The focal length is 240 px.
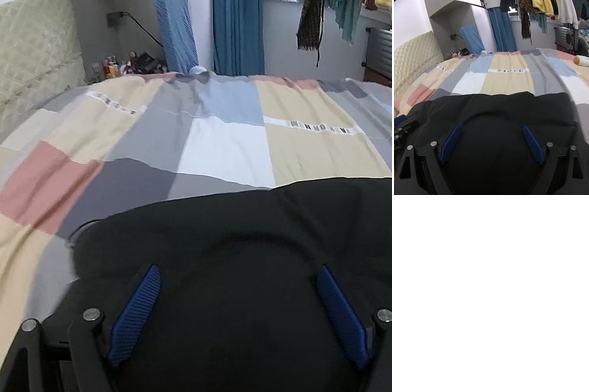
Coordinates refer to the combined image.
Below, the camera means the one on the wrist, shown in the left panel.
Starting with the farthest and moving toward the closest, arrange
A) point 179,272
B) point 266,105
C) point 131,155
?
point 266,105 > point 131,155 > point 179,272

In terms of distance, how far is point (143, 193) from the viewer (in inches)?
13.24

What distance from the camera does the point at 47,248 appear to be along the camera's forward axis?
0.874ft

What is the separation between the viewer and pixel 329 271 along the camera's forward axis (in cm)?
9.0

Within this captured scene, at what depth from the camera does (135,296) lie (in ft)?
0.284

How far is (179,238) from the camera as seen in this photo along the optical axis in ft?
0.460

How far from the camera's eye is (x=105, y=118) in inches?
19.73

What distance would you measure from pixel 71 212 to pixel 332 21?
222.9cm

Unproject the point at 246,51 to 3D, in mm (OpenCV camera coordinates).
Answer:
(359, -1174, 1672)

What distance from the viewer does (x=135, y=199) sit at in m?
0.329

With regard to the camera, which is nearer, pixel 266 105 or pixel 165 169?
pixel 165 169

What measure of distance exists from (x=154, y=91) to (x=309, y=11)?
0.994 meters

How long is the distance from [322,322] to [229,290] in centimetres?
4.7

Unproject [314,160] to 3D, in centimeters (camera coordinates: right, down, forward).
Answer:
(18.7, -5.9, 34.9)

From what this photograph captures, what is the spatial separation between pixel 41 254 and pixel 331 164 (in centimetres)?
44.0

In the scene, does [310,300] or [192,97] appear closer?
[310,300]

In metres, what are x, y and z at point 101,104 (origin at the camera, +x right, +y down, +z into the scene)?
(-0.235, -0.217, 0.519)

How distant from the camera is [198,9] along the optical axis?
3.588ft

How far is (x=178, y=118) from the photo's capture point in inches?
18.85

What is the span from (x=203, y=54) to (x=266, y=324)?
1.596 metres

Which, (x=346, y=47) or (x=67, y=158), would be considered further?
(x=346, y=47)

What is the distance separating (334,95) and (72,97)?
67.2 centimetres

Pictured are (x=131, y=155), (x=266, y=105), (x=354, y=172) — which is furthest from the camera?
(x=266, y=105)
